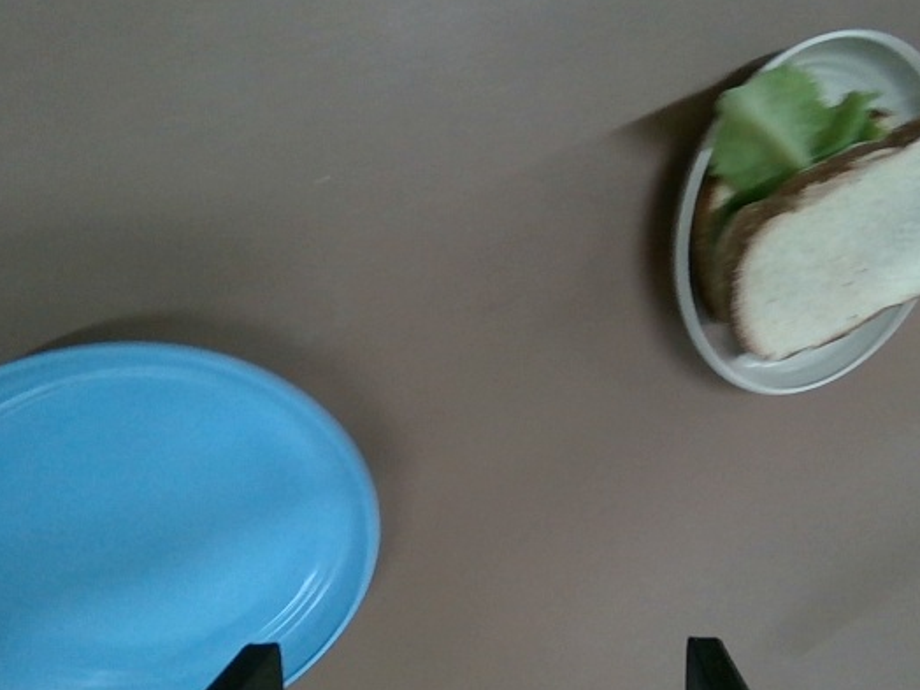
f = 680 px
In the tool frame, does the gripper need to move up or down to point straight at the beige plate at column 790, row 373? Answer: Up.
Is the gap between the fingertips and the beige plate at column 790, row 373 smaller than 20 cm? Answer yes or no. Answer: No.
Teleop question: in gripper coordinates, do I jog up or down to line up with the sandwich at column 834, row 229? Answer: Up.
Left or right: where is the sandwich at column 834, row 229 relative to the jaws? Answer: Right.
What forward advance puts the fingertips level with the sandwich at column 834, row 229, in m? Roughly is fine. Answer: ~0.19 m.
